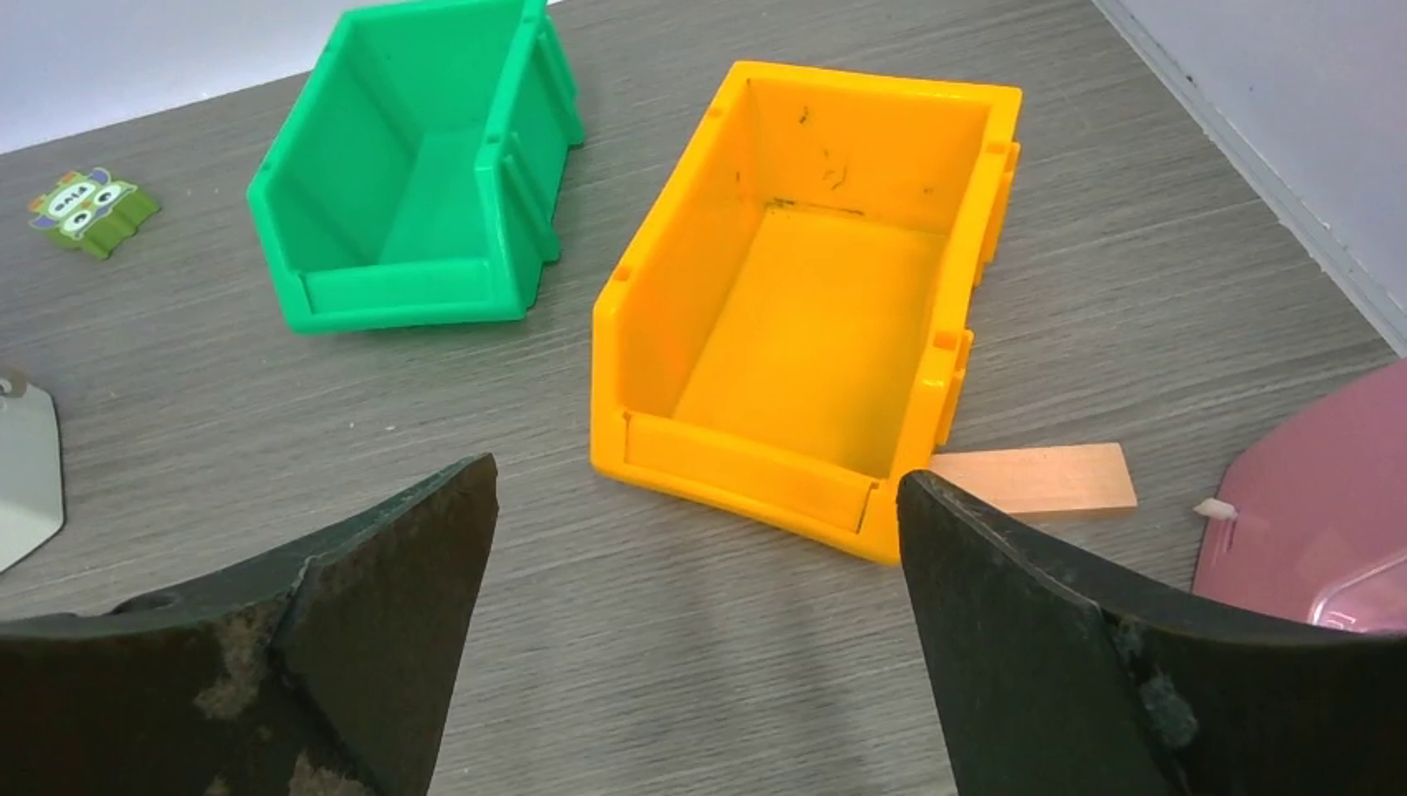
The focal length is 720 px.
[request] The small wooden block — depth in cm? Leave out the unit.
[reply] 26.1
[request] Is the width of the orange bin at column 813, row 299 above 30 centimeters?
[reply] No.
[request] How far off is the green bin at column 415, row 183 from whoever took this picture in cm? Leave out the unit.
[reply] 42.1
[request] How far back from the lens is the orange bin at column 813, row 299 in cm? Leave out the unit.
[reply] 33.0
